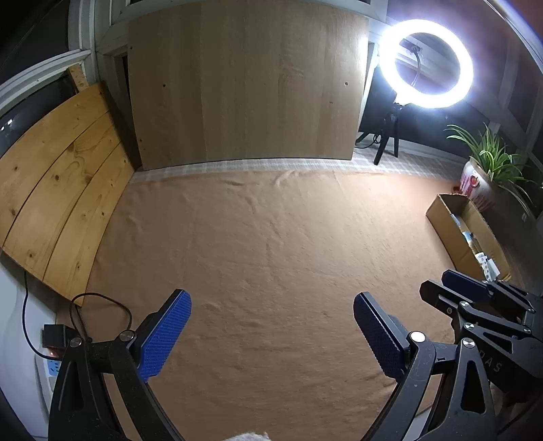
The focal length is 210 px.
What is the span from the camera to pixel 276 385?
0.665 ft

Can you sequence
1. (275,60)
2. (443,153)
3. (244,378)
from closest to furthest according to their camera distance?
1. (244,378)
2. (275,60)
3. (443,153)

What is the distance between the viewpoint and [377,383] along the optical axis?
19.7cm

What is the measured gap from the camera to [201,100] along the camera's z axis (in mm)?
373

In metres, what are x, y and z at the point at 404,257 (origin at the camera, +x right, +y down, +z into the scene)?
(0.245, 0.049, 0.329)

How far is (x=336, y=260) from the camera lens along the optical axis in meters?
0.322

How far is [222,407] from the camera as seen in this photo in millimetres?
178

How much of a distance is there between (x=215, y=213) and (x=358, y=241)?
26.1 centimetres

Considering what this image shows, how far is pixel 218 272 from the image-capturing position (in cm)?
29.7

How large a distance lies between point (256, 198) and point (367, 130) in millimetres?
445

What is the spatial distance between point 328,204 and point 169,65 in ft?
1.502

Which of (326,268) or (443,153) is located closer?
(326,268)

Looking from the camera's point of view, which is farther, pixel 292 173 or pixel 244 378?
pixel 292 173

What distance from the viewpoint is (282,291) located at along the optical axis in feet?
0.933

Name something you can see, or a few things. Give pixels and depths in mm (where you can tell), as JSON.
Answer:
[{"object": "lit ring light", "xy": [426, 64]}, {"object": "large wooden board", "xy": [244, 85], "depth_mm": 367}, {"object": "slatted wooden panel", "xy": [58, 190]}]

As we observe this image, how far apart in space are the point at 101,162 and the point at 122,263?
0.238 m

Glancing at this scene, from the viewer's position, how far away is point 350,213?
388mm

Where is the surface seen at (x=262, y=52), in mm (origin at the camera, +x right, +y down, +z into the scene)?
(-21, -375, 320)
